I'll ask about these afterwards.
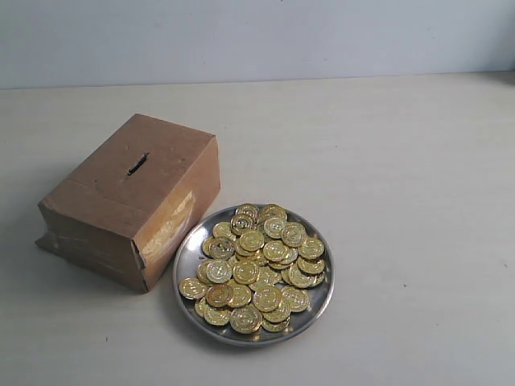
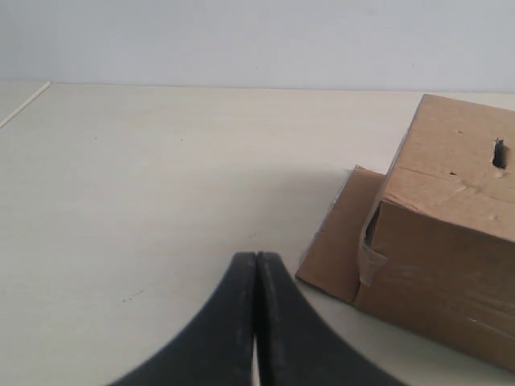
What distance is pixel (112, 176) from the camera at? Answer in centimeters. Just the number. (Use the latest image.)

46.1

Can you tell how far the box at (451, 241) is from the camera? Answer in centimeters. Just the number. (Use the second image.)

23.1

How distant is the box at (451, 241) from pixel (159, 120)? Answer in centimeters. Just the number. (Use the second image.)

44.5

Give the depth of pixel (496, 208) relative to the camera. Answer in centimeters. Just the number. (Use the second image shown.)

23.8

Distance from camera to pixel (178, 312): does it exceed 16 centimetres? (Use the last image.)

yep

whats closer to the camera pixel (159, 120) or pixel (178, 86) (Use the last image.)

pixel (159, 120)

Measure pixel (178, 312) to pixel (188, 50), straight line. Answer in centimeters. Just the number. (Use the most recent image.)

43.5

